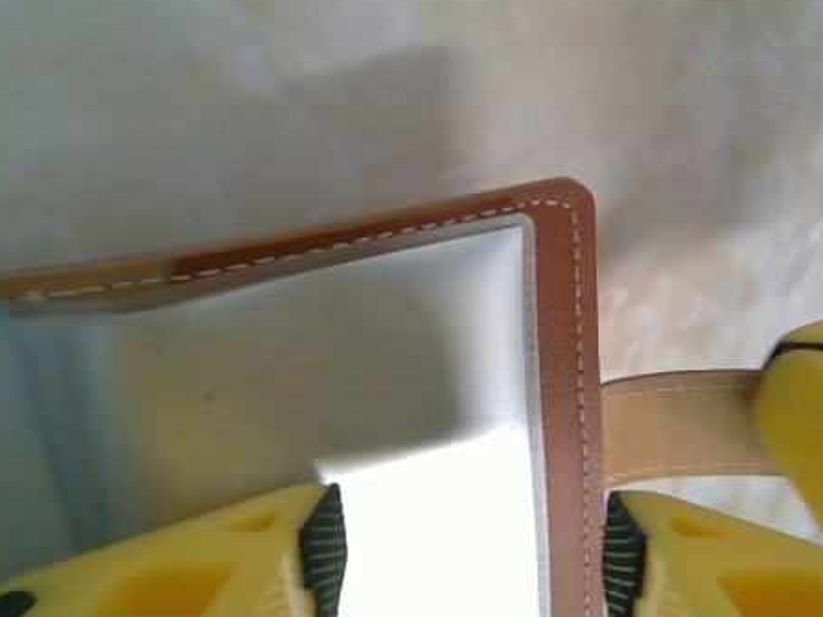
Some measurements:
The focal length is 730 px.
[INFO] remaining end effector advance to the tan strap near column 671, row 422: 3.8 centimeters.
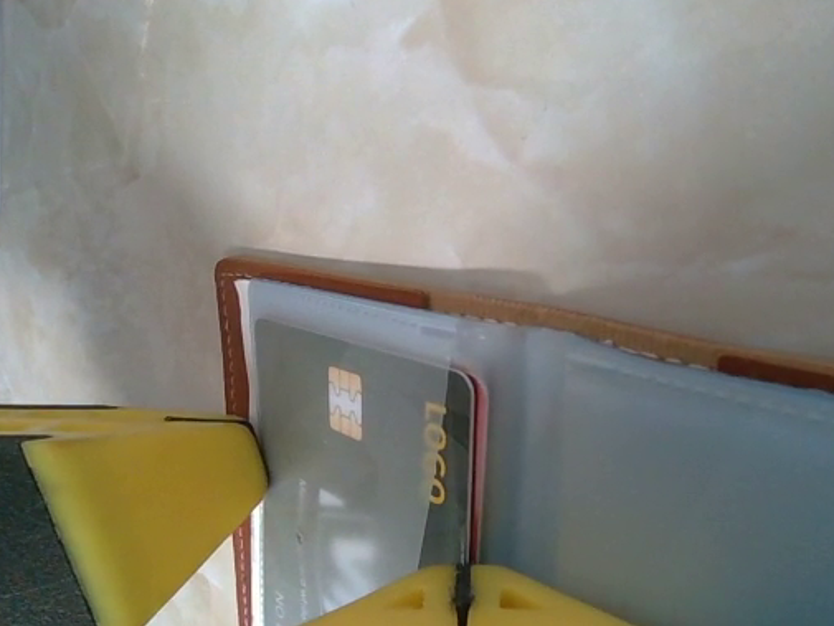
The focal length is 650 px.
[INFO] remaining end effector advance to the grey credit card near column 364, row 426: 2.6 centimeters.
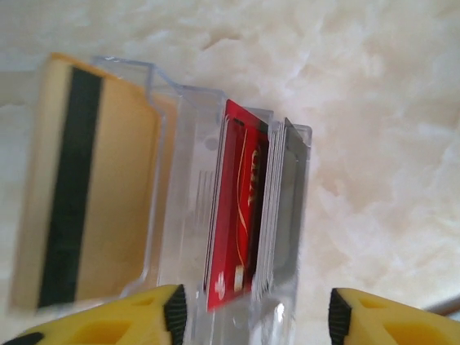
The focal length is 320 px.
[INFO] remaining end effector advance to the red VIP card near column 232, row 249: 5.5 centimeters.
